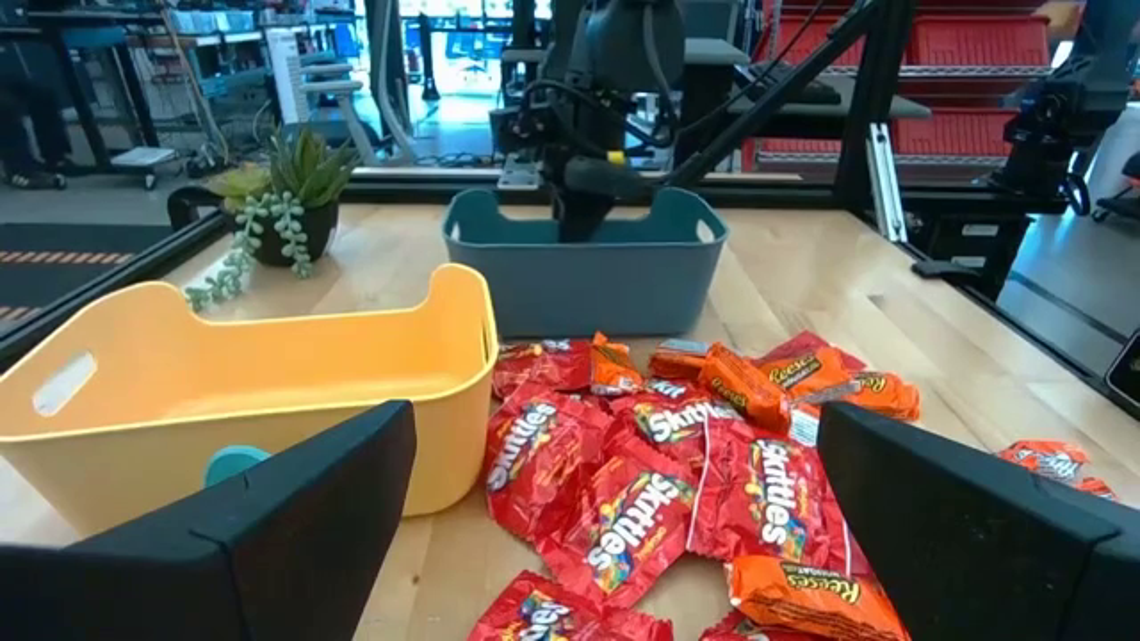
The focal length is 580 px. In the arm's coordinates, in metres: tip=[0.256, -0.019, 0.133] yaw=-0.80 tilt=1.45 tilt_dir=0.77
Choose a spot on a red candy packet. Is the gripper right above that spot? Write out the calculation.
Red candy packet: pixel (611, 552)
Spot straight below the gripper: below the picture
Gap right in the picture ~ 0.006 m
Gap up in the picture ~ 0.090 m
Picture right, in the arm's axes = (cos(yaw), sin(yaw)) = (cos(-0.80), sin(-0.80)) = (0.697, -0.717)
Picture up, in the arm's axes = (-sin(yaw), cos(yaw)) = (0.717, 0.697)
Move = gap right * picture right + gap up * picture up = 0.006 * (0.697, -0.717) + 0.090 * (0.717, 0.697) = (0.069, 0.058) m
Target = tip + move = (0.256, -0.019) + (0.069, 0.058) = (0.325, 0.039) m
Distance to move = sqrt(0.069**2 + 0.058**2) = 0.090 m
Lined up (within 0.02 m)? 0.090 >= 0.02, so no
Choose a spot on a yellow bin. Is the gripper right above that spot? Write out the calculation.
Yellow bin: pixel (152, 385)
Spot straight below the gripper: below the picture
Gap right in the picture ~ -0.249 m
Gap up in the picture ~ 0.182 m
Picture right, in the arm's axes = (cos(yaw), sin(yaw)) = (cos(-0.80), sin(-0.80)) = (0.697, -0.717)
Picture up, in the arm's axes = (-sin(yaw), cos(yaw)) = (0.717, 0.697)
Move = gap right * picture right + gap up * picture up = -0.249 * (0.697, -0.717) + 0.182 * (0.717, 0.697) = (-0.043, 0.305) m
Target = tip + move = (0.256, -0.019) + (-0.043, 0.305) = (0.213, 0.286) m
Distance to move = sqrt((-0.043)**2 + 0.305**2) = 0.308 m
Lined up (within 0.02 m)? 0.308 >= 0.02, so no
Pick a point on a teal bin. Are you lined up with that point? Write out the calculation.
Teal bin: pixel (618, 283)
Spot straight below the gripper: below the picture
Gap right in the picture ~ 0.020 m
Gap up in the picture ~ 0.285 m
Picture right, in the arm's axes = (cos(yaw), sin(yaw)) = (cos(-0.80), sin(-0.80)) = (0.697, -0.717)
Picture up, in the arm's axes = (-sin(yaw), cos(yaw)) = (0.717, 0.697)
Move = gap right * picture right + gap up * picture up = 0.020 * (0.697, -0.717) + 0.285 * (0.717, 0.697) = (0.218, 0.184) m
Target = tip + move = (0.256, -0.019) + (0.218, 0.184) = (0.474, 0.165) m
Distance to move = sqrt(0.218**2 + 0.184**2) = 0.285 m
Lined up (within 0.02 m)? 0.285 >= 0.02, so no
